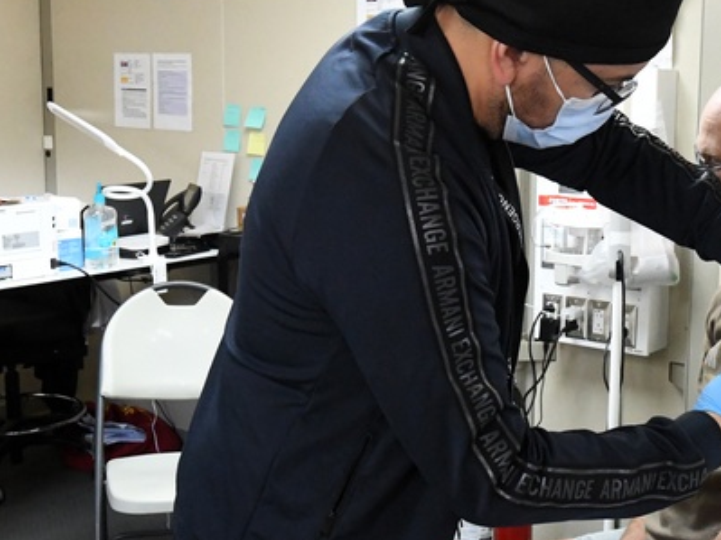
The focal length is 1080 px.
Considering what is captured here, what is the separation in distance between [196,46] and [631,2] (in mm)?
3027

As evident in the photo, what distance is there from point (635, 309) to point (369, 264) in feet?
6.17

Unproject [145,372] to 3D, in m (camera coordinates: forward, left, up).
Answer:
(2.85, 0.57, -0.27)

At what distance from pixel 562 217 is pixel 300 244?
1.75 meters

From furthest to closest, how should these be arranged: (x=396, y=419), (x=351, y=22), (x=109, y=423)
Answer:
1. (x=109, y=423)
2. (x=351, y=22)
3. (x=396, y=419)

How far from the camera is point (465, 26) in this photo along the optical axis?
3.75ft

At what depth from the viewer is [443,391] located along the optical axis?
1.00m

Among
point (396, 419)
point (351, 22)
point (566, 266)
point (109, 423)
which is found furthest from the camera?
point (109, 423)

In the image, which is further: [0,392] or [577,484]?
[0,392]

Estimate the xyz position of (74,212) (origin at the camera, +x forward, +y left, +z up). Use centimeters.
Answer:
(327, 86, 18)

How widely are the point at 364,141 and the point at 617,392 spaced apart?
5.40 ft

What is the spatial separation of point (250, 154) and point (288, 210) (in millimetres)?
2759

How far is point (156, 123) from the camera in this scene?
4115 millimetres

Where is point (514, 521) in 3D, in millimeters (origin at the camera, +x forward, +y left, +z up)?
(991, -142, -231)

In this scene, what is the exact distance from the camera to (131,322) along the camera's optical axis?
2.89 m

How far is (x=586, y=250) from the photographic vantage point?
2646 millimetres

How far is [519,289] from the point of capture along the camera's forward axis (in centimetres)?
123

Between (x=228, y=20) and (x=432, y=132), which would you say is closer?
(x=432, y=132)

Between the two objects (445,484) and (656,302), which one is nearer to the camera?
(445,484)

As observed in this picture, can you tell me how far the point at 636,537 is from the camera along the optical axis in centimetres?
181

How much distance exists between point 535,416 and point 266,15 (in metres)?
1.61

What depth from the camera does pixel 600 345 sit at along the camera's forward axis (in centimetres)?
281

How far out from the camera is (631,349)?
2.80 m
